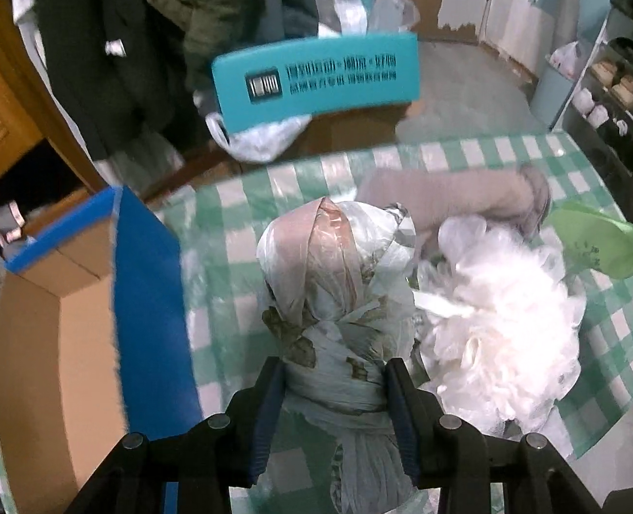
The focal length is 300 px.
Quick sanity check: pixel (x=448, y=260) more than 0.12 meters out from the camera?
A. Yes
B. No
A. Yes
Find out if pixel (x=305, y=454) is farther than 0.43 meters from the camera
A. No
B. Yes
A. No
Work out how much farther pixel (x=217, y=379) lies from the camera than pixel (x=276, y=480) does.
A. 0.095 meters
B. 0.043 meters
B. 0.043 meters
